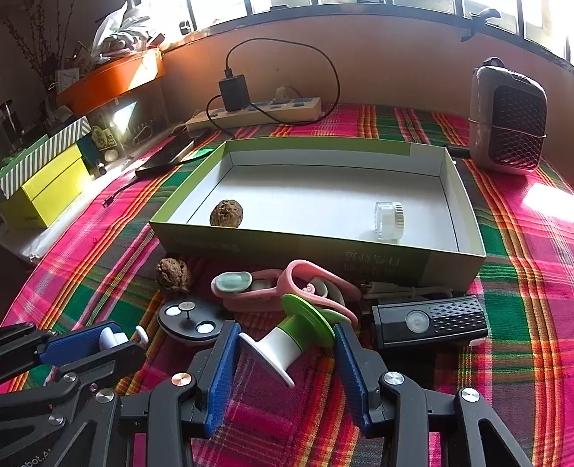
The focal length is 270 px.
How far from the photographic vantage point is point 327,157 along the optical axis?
271 millimetres

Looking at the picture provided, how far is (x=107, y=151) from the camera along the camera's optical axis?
1.602ft

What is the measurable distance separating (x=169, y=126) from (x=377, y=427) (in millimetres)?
705

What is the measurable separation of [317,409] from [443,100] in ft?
1.804

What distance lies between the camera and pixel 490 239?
0.579 feet

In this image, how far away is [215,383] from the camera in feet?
0.236

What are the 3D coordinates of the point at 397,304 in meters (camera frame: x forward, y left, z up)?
(0.127, -0.058, -0.036)

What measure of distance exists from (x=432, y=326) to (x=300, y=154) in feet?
0.715

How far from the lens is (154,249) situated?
0.224 metres

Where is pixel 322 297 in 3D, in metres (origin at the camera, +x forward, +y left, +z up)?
(0.133, -0.018, -0.032)

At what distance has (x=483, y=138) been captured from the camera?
0.229m

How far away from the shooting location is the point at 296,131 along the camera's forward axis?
1.239ft

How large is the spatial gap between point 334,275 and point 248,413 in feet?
0.288

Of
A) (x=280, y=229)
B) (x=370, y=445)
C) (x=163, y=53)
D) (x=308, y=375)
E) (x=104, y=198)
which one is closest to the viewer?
(x=370, y=445)

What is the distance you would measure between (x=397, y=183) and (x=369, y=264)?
0.408 feet

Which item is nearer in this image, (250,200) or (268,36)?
(250,200)

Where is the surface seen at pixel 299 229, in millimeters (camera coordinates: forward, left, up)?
(210, -10, 3)

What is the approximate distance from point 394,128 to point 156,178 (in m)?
0.363

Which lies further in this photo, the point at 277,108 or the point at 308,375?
the point at 277,108

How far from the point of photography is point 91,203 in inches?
13.42

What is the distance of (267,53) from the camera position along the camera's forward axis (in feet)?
1.511

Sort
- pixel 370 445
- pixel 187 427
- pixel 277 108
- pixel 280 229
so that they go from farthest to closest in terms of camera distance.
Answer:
pixel 277 108 > pixel 280 229 > pixel 370 445 > pixel 187 427
